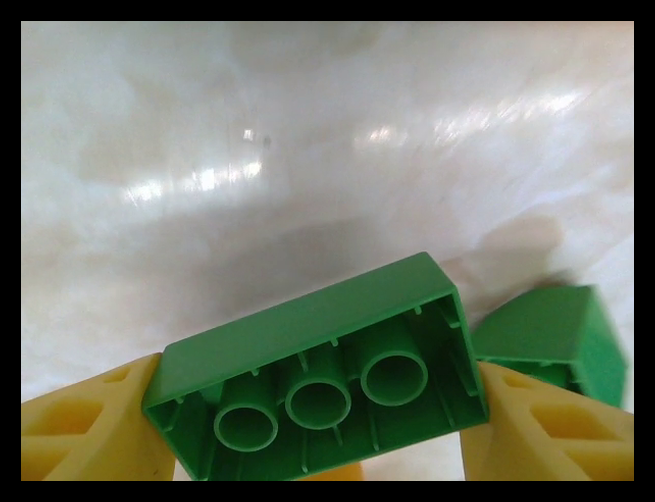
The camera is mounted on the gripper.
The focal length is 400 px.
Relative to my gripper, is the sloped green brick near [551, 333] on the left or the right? right
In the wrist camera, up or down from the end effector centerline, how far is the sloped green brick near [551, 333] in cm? up 0.3 centimetres
